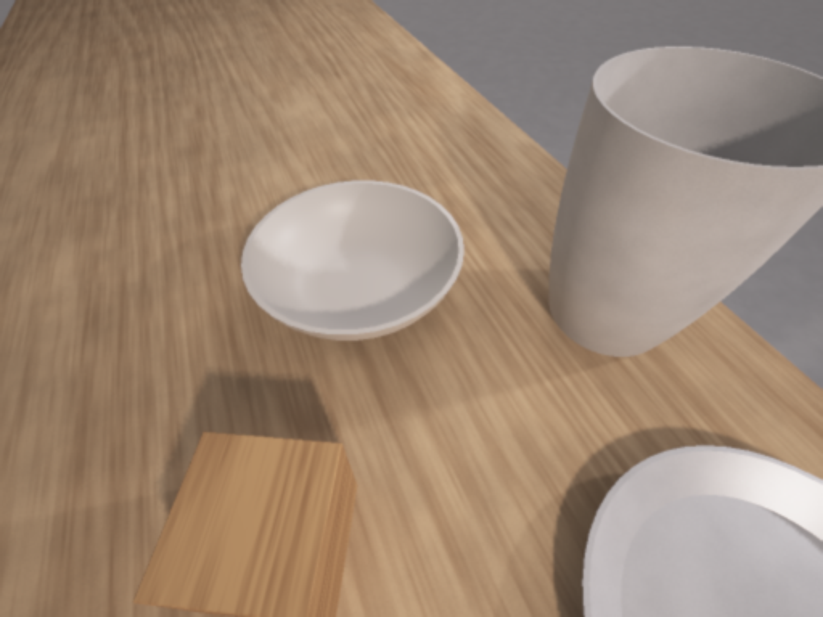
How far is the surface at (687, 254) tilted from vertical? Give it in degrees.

About 3 degrees.

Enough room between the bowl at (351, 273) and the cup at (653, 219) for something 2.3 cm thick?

Yes.

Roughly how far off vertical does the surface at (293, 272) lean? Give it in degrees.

About 56 degrees.

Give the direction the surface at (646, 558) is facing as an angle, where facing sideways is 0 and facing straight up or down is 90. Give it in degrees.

About 90 degrees.

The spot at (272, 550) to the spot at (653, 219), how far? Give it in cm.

About 17.8 cm.

